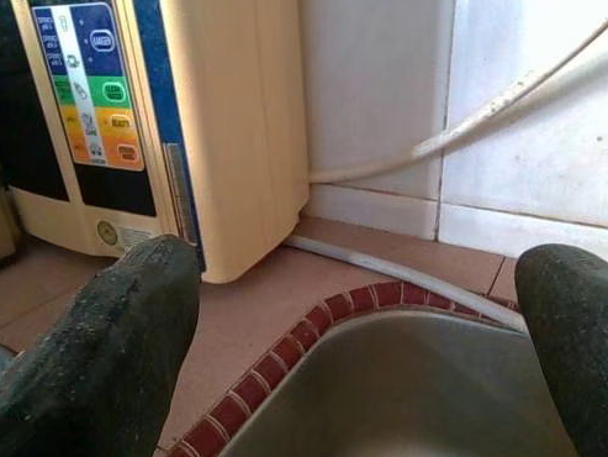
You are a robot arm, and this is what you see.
Input: How far is the surface at (223, 358) from where the picture was taken, in m? Reply in plain English.
Output: The surface at (223, 358) is at a depth of 0.302 meters.
Input: Along the viewing direction, how far away is the surface at (476, 193), in m? Reply in plain English.
Output: The surface at (476, 193) appears at a camera distance of 0.385 meters.
Input: Compute the depth of the surface at (392, 25) in camera coordinates. Use m. Reply in plain English.
Output: As far as I can tell, the surface at (392, 25) is 0.368 meters from the camera.
Input: How far is the surface at (566, 67) from where the picture was taken, in m? Reply in plain English.
Output: The distance from the camera to the surface at (566, 67) is 0.317 meters.
Input: Depth of the surface at (139, 216) from the viewer, in m? Reply in plain English.
Output: Measured from the camera, the surface at (139, 216) is 0.335 meters away.
Input: Could you estimate how far the surface at (290, 132) is from the camera, in m? Reply in plain English.
Output: The surface at (290, 132) lies at roughly 0.377 meters from the camera.
Input: how far is the surface at (456, 164) from the surface at (223, 358) in real life
Use m. Reply in plain English.
Output: A string stretched from the surface at (223, 358) to the surface at (456, 164) would measure 0.229 meters.
Input: Range to the surface at (456, 164), in m? Reply in plain English.
Output: The depth of the surface at (456, 164) is 0.384 meters.
